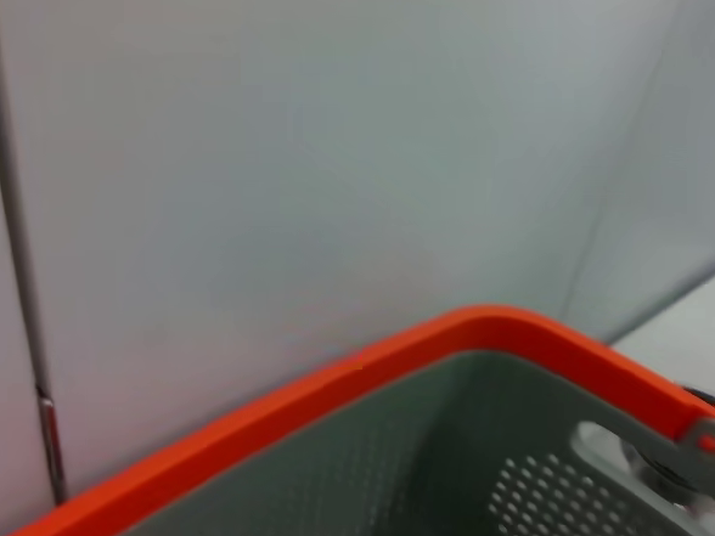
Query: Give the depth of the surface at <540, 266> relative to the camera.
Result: About 492 millimeters from the camera.
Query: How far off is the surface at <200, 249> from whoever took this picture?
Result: It's 276 millimeters away.
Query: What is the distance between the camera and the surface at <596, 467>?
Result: The surface at <596, 467> sits about 383 millimeters away.
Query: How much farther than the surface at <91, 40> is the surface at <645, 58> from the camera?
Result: 235 millimeters behind.
